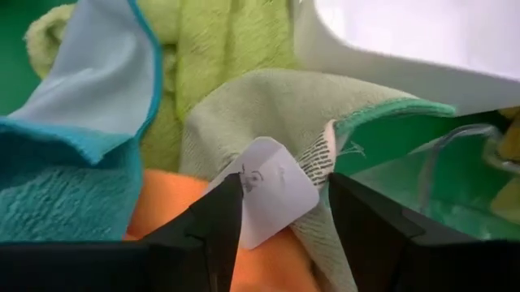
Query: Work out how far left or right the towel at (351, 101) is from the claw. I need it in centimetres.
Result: 3.0 cm right or so.
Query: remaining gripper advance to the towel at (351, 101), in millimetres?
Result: Approximately 24 mm.
